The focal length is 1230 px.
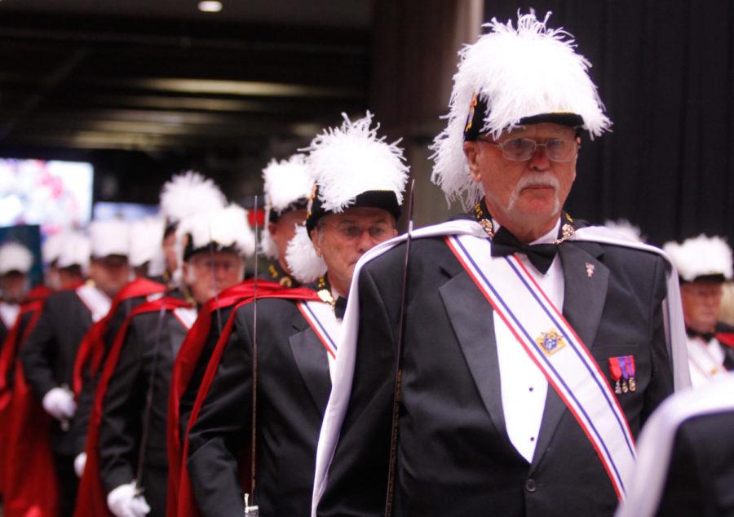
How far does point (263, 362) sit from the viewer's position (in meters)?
3.36

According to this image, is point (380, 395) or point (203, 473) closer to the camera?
point (380, 395)

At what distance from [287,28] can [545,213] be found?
25.0 feet

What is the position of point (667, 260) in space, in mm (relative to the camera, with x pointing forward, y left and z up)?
(2602, -636, -4)

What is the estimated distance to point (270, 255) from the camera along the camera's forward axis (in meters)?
4.27

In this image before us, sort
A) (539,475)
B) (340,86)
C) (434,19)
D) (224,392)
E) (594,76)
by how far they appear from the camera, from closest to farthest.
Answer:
(539,475) < (224,392) < (594,76) < (434,19) < (340,86)

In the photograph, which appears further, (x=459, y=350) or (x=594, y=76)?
(x=594, y=76)

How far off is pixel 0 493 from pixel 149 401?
478 centimetres

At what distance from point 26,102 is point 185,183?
940 cm

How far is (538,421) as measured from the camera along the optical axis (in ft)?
7.73

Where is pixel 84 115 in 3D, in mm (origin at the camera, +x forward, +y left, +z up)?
(15438, 3551, 1798)

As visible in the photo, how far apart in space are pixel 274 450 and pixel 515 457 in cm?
109

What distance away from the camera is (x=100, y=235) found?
7.34 metres

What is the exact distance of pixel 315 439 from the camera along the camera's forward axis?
3.20 metres

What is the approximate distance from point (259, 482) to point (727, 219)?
11.6 ft

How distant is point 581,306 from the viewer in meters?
2.46

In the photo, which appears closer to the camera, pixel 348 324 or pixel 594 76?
pixel 348 324

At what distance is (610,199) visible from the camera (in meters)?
5.66

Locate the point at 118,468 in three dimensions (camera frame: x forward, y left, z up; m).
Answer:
(4.89, 0.99, -0.84)

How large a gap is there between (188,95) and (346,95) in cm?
198

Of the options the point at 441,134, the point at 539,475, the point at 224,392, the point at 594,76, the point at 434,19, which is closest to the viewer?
the point at 539,475

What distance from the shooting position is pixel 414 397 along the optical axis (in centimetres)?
244

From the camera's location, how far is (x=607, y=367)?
7.88ft
